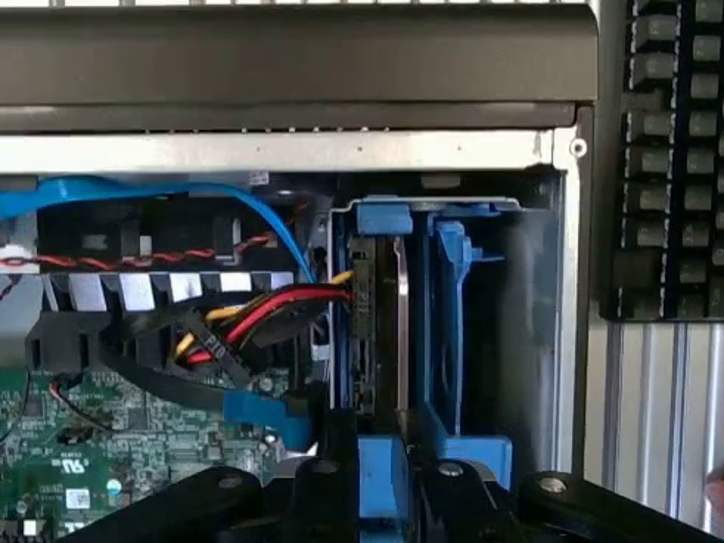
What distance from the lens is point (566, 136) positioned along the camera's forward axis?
16.6 cm

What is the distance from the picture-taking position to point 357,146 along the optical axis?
0.532 feet

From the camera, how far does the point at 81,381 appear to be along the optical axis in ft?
1.024

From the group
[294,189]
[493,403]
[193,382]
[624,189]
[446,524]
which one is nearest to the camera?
[446,524]

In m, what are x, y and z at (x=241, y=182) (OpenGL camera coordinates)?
(-0.041, 0.031, -0.197)

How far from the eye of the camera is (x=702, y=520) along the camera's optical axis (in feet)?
1.212

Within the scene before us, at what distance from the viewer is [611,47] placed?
328 mm

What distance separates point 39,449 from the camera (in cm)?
31.8

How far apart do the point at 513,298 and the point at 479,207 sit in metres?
0.043

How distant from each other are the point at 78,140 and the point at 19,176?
2.3 centimetres

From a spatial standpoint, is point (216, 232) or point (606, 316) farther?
point (606, 316)

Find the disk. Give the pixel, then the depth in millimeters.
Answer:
(379,335), 187 millimeters

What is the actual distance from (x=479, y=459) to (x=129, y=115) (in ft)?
0.488

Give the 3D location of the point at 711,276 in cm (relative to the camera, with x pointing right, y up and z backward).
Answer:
(18.7, -0.3, -31.9)

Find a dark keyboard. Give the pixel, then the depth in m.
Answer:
[715, 111], 0.311 m

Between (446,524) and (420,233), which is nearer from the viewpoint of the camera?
(446,524)

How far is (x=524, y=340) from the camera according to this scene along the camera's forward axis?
0.214m

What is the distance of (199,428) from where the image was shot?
323mm

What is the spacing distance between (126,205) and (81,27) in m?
0.083
